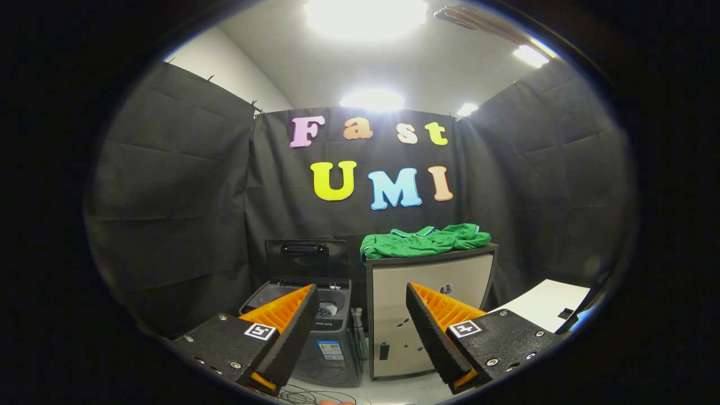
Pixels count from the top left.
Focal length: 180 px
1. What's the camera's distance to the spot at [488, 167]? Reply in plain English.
Looks like 112.0cm.
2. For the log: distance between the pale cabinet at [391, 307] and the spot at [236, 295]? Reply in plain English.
Best guess: 93.3cm.
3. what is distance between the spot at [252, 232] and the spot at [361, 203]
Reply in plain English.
About 77.2cm.
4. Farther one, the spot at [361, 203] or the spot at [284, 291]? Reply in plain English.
That's the spot at [361, 203].
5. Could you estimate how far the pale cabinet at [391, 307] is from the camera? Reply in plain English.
The camera is 42.2cm from the pale cabinet at [391, 307].
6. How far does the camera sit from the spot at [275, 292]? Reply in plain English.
64.1cm, roughly.
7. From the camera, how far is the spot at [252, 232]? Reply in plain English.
Depth: 101.2cm.
